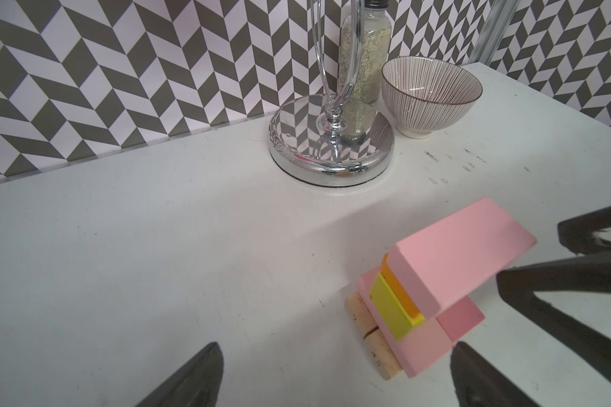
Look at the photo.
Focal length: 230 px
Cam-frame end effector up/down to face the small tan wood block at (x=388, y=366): Down
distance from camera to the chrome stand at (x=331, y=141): 26.6 cm
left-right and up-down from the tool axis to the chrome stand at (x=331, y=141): Right by 0.2 cm, up by 4.6 cm
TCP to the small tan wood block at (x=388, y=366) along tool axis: 2.8 cm
